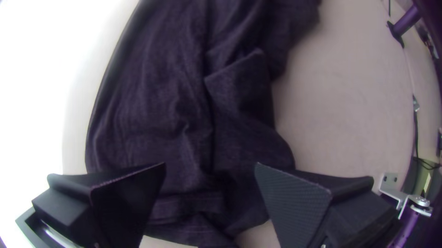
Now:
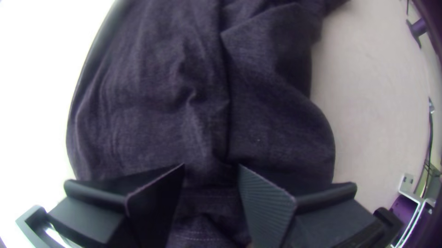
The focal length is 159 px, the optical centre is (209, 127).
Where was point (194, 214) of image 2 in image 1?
[193, 211]
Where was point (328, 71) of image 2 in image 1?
[292, 97]
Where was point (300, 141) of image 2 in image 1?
[265, 156]
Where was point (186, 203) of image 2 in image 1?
[187, 203]
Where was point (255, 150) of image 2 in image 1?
[231, 164]
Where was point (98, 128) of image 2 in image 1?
[117, 151]
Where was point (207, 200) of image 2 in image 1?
[202, 200]
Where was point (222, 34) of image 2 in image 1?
[205, 79]
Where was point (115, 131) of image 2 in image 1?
[132, 153]
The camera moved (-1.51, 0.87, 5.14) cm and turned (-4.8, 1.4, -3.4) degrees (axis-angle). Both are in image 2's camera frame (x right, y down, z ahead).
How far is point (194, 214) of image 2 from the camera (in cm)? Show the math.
Same point in image 1: (193, 211)
Lens distortion: too large to triangulate
Estimated depth ~ 11.8 cm
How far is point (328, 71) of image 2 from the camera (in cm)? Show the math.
Same point in image 1: (292, 97)
Lens distortion: too large to triangulate
Estimated depth ~ 10.7 cm
